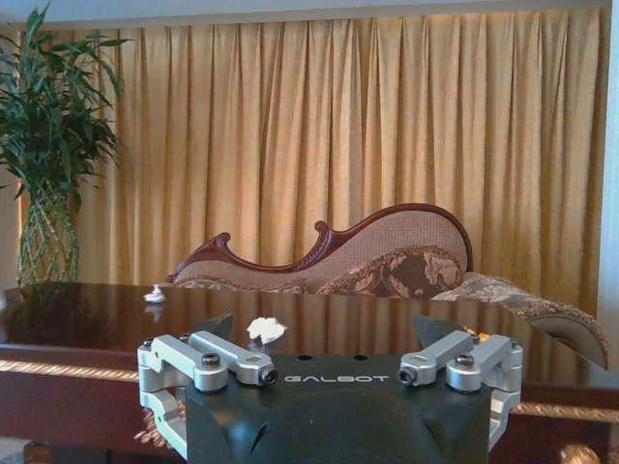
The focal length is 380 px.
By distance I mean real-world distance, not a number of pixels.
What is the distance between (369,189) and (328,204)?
11.96 inches

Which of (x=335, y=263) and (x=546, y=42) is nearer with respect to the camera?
(x=335, y=263)

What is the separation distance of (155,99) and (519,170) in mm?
2608

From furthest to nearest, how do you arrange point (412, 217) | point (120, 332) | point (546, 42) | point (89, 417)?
point (546, 42) → point (412, 217) → point (120, 332) → point (89, 417)

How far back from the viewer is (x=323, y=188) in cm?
261.2

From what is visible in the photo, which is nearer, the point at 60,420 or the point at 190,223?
the point at 60,420

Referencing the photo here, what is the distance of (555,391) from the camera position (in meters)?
0.461

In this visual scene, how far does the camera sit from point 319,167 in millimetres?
2626

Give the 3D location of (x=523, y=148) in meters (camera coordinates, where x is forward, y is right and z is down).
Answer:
(2.502, 1.454, -0.575)

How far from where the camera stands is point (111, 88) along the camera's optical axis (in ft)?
9.104

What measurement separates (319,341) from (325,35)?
2540 mm

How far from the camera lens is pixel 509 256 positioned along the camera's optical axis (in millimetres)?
2538

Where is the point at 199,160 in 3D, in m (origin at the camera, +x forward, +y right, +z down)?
(2.741, -0.765, -0.535)

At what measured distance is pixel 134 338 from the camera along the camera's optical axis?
0.597 meters

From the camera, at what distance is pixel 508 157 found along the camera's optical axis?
2514mm

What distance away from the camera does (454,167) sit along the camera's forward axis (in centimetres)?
255.1

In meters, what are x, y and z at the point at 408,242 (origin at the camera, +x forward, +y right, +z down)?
(1.984, 0.541, 0.040)

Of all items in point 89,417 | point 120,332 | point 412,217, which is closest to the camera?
point 89,417

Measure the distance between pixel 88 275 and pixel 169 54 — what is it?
1747 millimetres

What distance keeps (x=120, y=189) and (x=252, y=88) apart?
1238 mm

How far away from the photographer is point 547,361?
0.536m

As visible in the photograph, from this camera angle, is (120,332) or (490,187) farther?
(490,187)

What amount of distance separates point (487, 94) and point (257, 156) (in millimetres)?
1607
